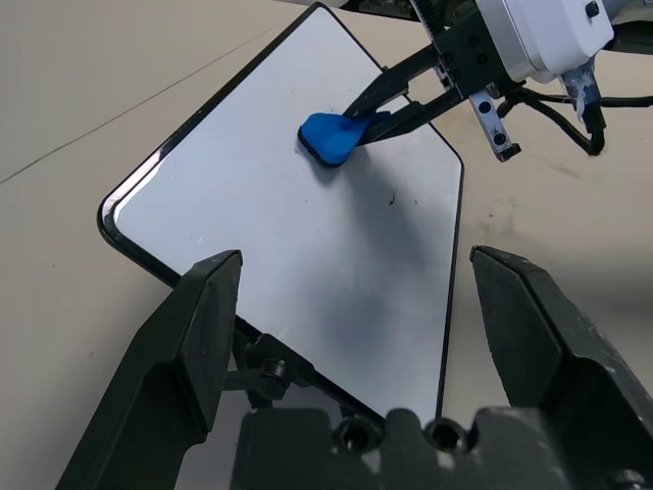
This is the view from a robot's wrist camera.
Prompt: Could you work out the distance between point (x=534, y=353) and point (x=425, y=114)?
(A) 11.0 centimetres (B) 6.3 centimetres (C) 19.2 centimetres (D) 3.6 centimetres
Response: (C)

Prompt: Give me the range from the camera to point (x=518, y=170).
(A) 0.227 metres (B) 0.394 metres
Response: (B)

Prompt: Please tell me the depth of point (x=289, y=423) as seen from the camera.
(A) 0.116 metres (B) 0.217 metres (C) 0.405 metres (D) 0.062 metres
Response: (D)

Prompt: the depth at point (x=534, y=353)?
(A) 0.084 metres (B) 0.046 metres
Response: (A)

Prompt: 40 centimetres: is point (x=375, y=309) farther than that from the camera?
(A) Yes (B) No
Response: (B)

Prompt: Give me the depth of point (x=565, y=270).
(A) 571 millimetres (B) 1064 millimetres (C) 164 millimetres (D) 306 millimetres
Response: (D)

